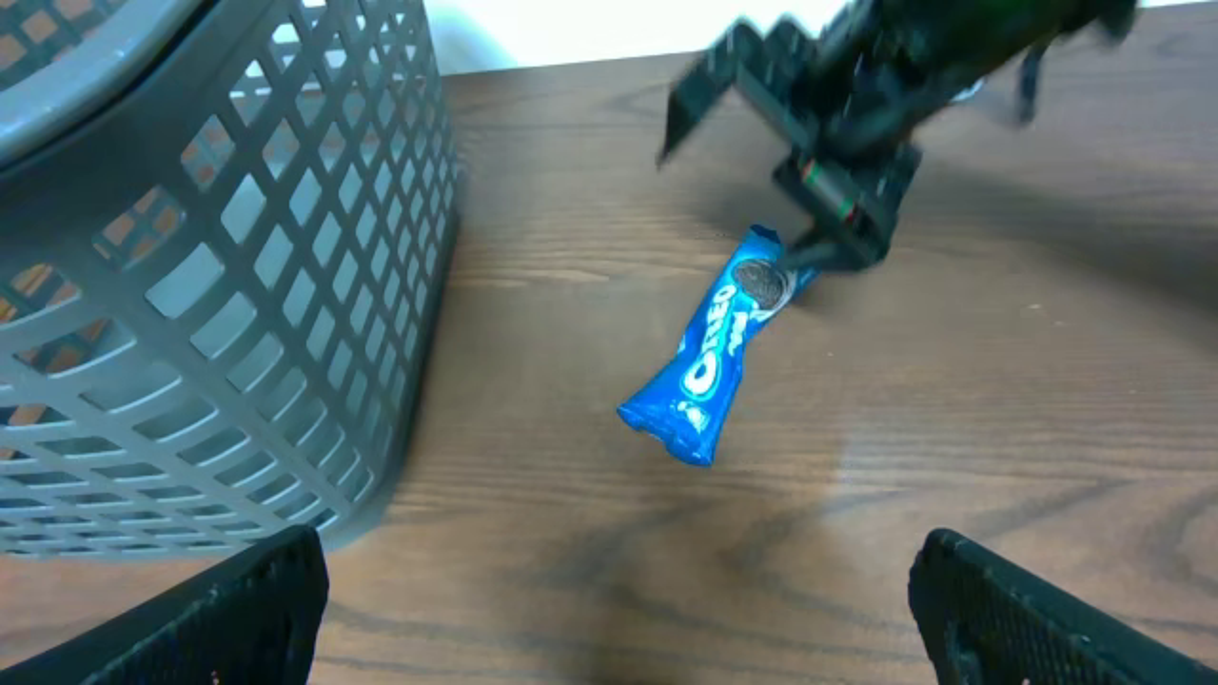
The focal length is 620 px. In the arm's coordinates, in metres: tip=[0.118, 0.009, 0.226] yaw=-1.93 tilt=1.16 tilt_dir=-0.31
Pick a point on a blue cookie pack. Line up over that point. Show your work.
Blue cookie pack: pixel (674, 410)
Going straight down, the gripper lands: below the picture
Gap right in the picture ~ 0.015 m
Gap up in the picture ~ 0.165 m
Picture right, in the arm's axes = (cos(yaw), sin(yaw)) = (cos(-1.93), sin(-1.93)) = (-0.352, -0.936)
Picture up, in the arm's axes = (-sin(yaw), cos(yaw)) = (0.936, -0.352)
Move = gap right * picture right + gap up * picture up = 0.015 * (-0.352, -0.936) + 0.165 * (0.936, -0.352) = (0.149, -0.072) m
New position = tip + move = (0.118, 0.009) + (0.149, -0.072) = (0.267, -0.063) m
Distance to move = sqrt(0.149**2 + (-0.072)**2) = 0.165 m
Lined up already (within 0.02 m)? 0.165 >= 0.02, so no
